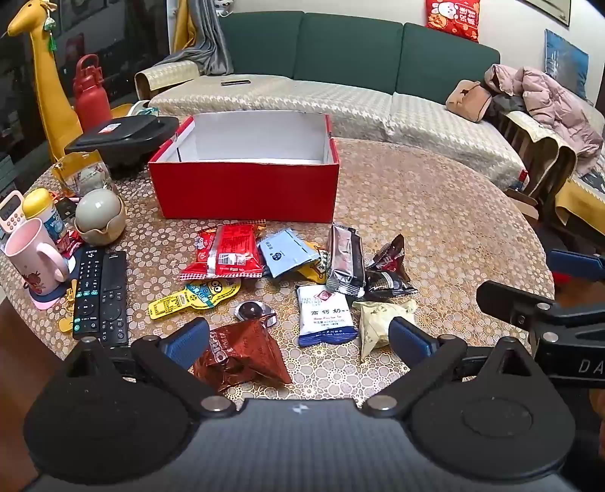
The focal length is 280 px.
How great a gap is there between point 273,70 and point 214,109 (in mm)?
605

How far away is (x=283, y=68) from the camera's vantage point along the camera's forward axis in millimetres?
1501

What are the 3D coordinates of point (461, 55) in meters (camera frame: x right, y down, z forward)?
(0.935, -1.134, 1.140)

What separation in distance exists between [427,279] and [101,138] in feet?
2.19

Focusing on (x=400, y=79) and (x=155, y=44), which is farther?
(x=155, y=44)

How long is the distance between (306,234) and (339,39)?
60.59 inches

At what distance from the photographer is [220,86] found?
51.20 inches

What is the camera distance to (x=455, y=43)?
3.669ft

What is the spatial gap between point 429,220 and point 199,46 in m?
1.87

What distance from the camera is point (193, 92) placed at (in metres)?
1.25

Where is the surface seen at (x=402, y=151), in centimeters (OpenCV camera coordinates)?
(26.2, -25.4, 65.1)

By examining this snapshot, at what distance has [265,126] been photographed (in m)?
0.52

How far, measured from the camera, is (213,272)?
327 millimetres

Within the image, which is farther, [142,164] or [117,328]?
[142,164]

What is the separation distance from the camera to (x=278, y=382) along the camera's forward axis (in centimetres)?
26.3

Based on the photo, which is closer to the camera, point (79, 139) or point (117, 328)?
point (117, 328)

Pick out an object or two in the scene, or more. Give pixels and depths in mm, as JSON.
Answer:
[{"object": "open red box", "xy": [246, 189], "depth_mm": 386}, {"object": "copper oreo pkt", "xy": [242, 352], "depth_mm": 234}]

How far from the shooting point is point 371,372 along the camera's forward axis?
0.27 meters
